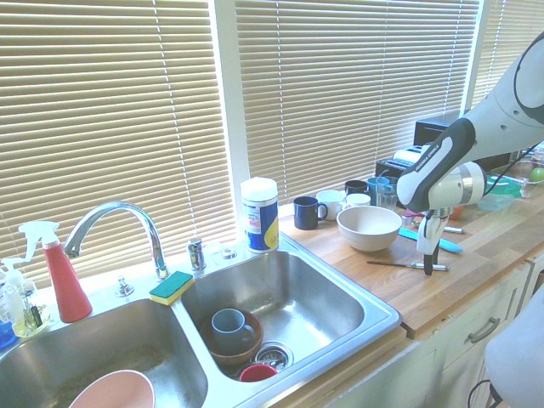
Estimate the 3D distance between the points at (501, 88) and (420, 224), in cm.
37.2
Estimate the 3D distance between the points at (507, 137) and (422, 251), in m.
0.36
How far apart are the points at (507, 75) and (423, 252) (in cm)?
43.3
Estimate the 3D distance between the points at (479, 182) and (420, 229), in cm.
16.6
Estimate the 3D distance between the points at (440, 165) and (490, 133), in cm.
9.5
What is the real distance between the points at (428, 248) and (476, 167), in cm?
21.0
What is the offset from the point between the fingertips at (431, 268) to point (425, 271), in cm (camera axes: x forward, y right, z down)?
-3.1, -3.0, 0.3
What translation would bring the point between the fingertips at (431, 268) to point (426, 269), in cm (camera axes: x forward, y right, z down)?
-3.6, -3.0, -0.2
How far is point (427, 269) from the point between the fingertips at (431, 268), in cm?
4.9
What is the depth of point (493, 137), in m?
0.52
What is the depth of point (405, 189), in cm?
69.7
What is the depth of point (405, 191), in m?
0.70
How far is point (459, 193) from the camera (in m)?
0.68
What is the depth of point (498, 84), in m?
0.50
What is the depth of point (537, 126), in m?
0.47
